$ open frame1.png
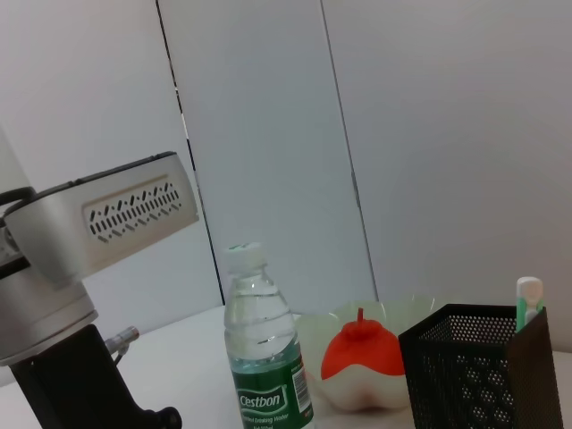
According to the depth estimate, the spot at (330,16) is 26.3 inches from the camera.
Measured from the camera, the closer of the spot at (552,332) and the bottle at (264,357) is the bottle at (264,357).
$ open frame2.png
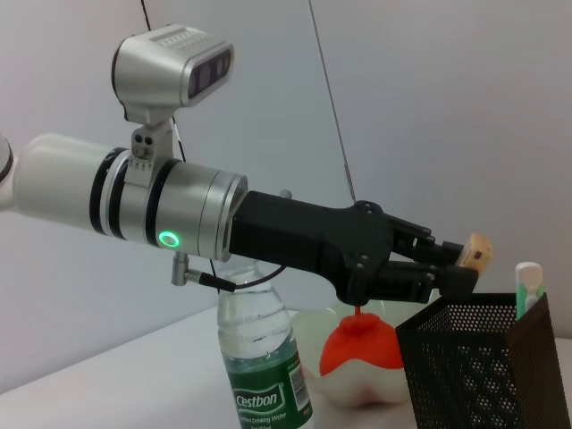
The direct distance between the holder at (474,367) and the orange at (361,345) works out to 6.8 inches.
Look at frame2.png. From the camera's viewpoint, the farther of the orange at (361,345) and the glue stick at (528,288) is the orange.
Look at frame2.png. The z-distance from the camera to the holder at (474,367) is 12.4 inches.
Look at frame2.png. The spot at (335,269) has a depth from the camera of 13.4 inches.
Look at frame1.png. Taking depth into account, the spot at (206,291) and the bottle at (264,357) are 23.9 inches apart.
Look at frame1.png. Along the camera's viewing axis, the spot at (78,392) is 12.4 inches out.
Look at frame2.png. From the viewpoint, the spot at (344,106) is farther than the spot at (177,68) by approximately 14.5 inches.
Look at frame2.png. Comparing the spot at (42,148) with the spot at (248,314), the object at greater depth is the spot at (248,314).
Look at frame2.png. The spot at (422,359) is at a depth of 13.3 inches.
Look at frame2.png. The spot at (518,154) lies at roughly 20.1 inches from the camera.
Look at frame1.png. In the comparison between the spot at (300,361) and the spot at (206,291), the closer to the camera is the spot at (300,361).
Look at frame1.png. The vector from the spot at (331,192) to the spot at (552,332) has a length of 12.5 inches.
